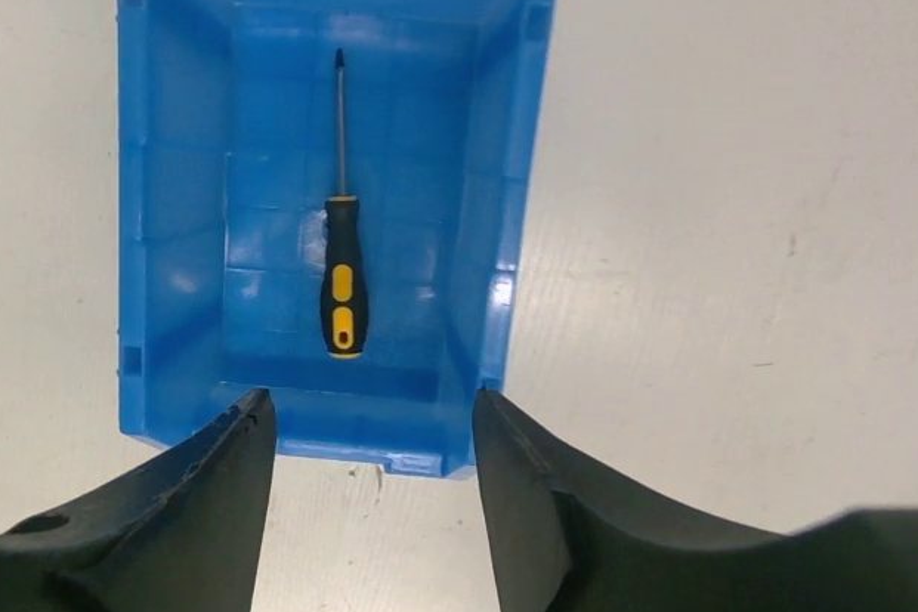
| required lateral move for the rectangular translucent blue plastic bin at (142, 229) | Left. |
